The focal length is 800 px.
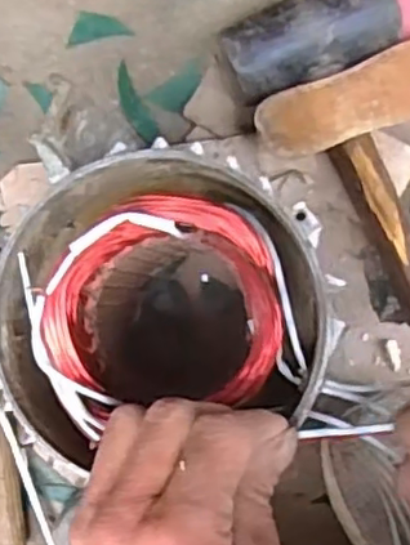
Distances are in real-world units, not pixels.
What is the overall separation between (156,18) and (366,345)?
0.844ft

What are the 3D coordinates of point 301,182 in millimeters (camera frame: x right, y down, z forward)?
(60, -57, 517)

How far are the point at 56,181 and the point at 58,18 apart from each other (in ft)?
0.763

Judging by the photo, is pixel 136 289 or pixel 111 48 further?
pixel 111 48

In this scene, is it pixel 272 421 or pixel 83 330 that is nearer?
pixel 272 421

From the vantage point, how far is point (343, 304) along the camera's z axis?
1.702 ft

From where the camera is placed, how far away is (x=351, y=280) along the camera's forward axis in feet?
1.689

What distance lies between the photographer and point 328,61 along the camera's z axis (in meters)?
0.488

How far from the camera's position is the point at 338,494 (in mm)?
473

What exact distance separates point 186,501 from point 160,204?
142 millimetres

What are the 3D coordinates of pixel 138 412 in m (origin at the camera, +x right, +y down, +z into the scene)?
(-0.027, 0.057, 0.320)

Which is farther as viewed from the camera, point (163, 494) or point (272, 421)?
point (272, 421)

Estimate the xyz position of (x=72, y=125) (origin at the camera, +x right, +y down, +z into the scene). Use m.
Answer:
(-0.064, -0.071, 0.389)

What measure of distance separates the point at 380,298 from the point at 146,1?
0.252 metres

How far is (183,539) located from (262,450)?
6.1 centimetres

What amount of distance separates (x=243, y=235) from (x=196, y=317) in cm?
16.5

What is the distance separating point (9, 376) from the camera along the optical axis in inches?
14.45

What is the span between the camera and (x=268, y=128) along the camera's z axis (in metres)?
0.478

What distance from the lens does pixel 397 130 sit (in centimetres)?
52.4

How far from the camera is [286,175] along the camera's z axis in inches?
20.33

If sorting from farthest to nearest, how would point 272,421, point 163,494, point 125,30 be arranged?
point 125,30
point 272,421
point 163,494

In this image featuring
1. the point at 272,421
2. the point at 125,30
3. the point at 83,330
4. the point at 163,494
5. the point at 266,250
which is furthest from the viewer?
the point at 125,30

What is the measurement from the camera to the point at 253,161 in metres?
0.523
